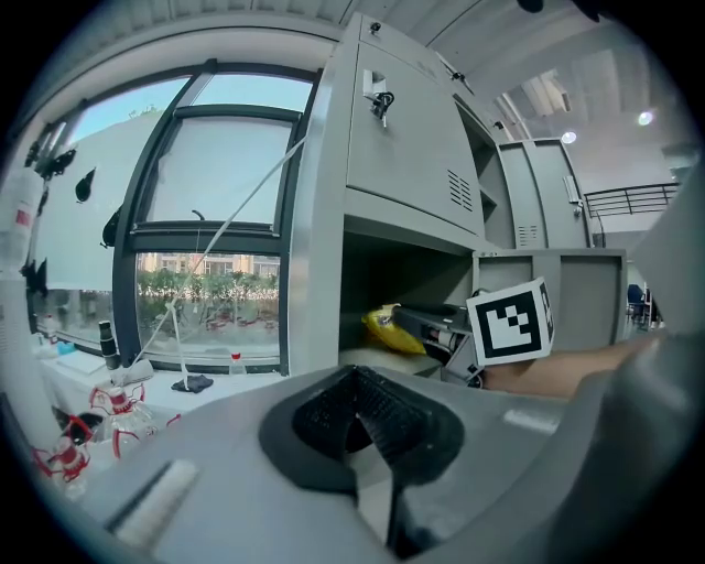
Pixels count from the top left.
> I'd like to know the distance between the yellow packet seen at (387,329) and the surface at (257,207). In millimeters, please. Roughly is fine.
827 millimeters.
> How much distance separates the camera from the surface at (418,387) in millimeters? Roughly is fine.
72 millimeters.
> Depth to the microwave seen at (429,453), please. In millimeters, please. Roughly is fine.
No microwave in view.
